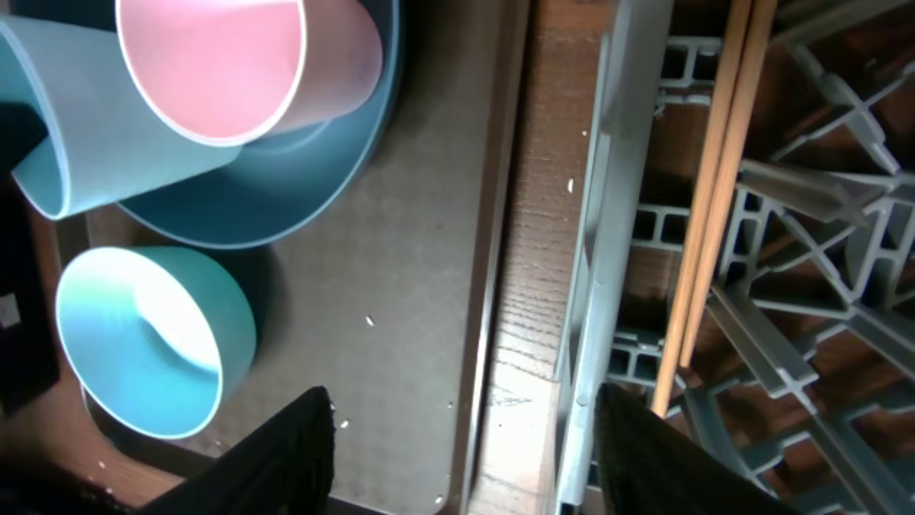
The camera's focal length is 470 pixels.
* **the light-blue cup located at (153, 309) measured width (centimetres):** 11.7
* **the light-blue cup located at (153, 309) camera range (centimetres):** 31.4
